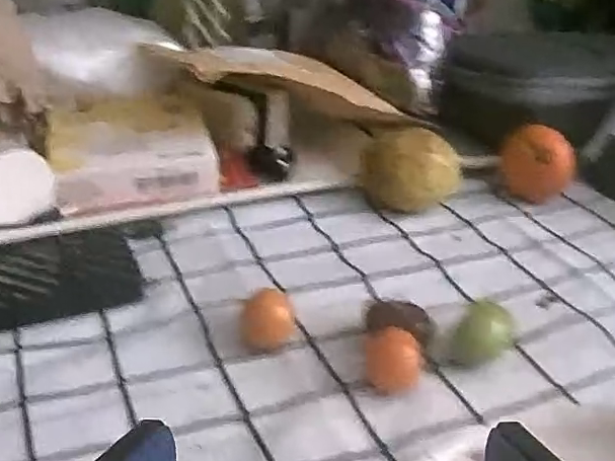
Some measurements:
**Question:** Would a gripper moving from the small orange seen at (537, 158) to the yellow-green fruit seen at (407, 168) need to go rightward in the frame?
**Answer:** No.

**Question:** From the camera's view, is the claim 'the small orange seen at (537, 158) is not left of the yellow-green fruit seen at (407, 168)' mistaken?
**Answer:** No.

